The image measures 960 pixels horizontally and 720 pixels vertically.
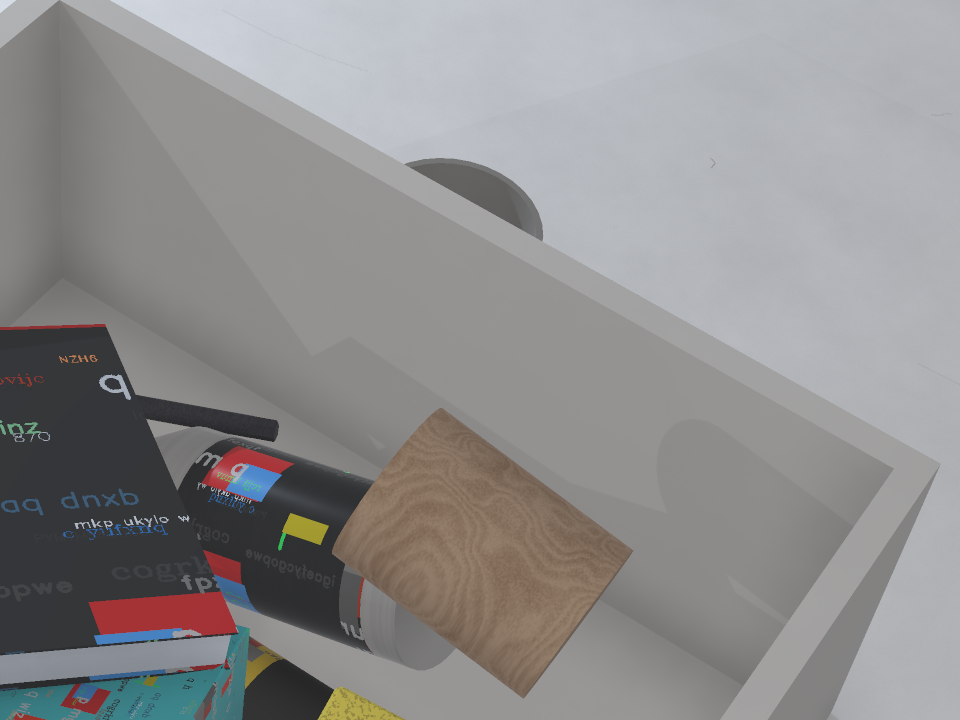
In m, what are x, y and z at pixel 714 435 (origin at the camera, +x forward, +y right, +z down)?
(0.922, 0.087, 0.028)

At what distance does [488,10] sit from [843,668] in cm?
44.2

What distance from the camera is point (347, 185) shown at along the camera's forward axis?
950 millimetres

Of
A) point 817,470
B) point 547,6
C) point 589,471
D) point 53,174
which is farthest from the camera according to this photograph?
point 547,6

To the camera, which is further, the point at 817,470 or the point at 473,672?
the point at 473,672

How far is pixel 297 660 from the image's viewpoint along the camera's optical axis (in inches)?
39.13

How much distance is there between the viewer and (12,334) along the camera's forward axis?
36.11 inches

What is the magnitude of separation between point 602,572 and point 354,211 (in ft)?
0.68

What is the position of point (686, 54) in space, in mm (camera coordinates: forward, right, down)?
(1253, 104, -155)

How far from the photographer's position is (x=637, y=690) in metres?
1.00

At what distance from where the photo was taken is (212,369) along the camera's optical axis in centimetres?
108.3

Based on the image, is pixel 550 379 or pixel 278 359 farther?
pixel 278 359

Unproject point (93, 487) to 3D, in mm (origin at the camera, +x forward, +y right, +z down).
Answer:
(856, -134, 44)

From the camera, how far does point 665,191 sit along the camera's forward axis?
119.0cm

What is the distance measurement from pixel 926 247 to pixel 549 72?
0.20 meters

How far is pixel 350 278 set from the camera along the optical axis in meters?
0.99

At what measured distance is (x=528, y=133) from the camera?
1.20 m

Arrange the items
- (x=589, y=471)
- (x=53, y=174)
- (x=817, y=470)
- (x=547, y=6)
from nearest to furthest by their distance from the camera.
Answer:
1. (x=817, y=470)
2. (x=589, y=471)
3. (x=53, y=174)
4. (x=547, y=6)

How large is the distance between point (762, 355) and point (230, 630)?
15.47 inches

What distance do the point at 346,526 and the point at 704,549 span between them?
19.4 centimetres

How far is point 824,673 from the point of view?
0.90 meters

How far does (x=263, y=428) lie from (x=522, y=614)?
0.606ft
